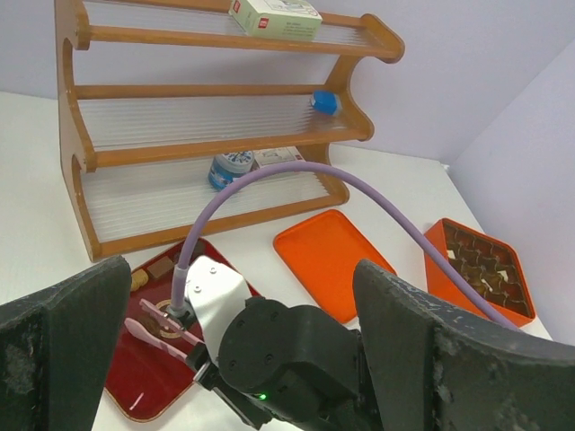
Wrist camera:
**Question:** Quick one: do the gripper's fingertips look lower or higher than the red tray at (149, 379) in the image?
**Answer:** The gripper's fingertips are higher in the image.

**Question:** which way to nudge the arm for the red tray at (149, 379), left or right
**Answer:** From what I can see, left.

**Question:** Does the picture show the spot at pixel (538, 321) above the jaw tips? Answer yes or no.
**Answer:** No.

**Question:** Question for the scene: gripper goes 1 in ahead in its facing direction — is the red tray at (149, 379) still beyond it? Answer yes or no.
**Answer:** yes

